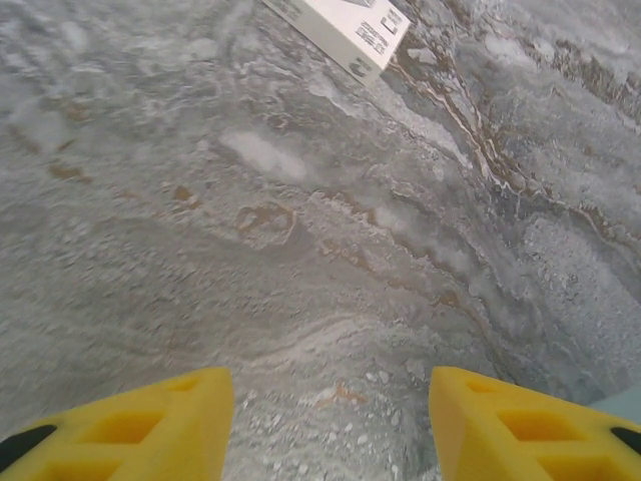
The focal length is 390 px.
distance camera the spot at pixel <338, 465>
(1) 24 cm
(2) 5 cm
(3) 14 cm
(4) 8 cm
(3) 14 cm
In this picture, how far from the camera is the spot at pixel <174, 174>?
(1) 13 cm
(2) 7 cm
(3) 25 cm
(1) 13 cm
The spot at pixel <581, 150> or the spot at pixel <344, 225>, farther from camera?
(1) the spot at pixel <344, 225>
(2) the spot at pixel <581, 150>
(2) the spot at pixel <581, 150>
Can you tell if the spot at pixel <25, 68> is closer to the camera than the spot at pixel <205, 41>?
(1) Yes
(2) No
(1) Yes
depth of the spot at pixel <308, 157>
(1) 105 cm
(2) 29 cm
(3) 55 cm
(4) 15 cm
(4) 15 cm
